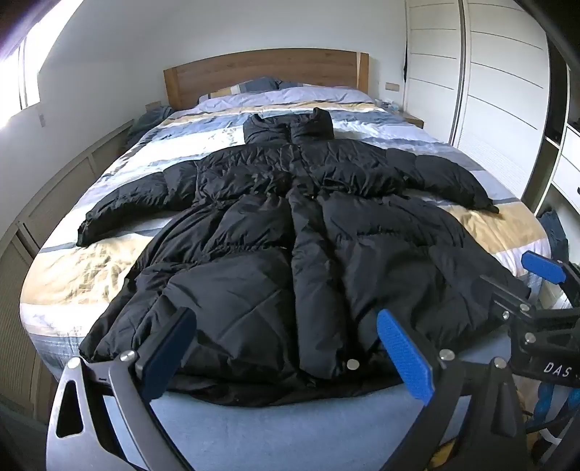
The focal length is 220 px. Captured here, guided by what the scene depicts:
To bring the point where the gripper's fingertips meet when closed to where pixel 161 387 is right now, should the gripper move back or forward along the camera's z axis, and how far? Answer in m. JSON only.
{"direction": "back", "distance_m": 0.067}

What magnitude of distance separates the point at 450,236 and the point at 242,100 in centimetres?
158.0

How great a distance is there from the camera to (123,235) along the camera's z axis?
0.385 m

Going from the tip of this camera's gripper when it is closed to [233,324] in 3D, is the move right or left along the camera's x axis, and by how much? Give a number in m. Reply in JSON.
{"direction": "left", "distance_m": 0.045}

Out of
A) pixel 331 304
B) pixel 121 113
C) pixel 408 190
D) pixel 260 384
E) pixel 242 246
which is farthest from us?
pixel 121 113

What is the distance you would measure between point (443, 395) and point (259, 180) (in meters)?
0.418

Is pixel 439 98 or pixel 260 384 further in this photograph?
pixel 439 98

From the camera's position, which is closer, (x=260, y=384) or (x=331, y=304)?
(x=260, y=384)

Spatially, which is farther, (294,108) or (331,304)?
(294,108)

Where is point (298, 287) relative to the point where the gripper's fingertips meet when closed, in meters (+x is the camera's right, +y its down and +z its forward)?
(0.011, 0.010, 0.088)

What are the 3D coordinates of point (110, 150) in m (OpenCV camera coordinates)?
(-1.417, -0.734, 1.253)

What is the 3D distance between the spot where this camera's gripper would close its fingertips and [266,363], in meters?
0.067

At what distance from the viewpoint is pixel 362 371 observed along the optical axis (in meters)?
0.173

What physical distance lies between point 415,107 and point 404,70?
0.424 m

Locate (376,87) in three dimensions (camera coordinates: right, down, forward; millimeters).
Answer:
(874, -1518, 1663)

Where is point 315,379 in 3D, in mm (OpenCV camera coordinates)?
(23, 113, 158)

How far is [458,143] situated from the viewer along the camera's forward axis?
1.246 m

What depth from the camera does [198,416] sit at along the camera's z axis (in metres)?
0.165

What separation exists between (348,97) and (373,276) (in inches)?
65.87

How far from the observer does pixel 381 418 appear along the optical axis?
160 mm

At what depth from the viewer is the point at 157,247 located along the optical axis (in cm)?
31.4

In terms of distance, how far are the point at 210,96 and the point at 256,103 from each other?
0.468 metres

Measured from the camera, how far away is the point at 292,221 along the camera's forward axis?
0.322 meters

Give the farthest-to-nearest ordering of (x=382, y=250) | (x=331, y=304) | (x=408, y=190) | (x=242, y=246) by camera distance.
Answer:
1. (x=408, y=190)
2. (x=242, y=246)
3. (x=382, y=250)
4. (x=331, y=304)

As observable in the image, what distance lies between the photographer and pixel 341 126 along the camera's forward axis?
0.870 m

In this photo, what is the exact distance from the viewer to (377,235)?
0.925ft

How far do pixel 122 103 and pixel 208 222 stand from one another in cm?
205.6
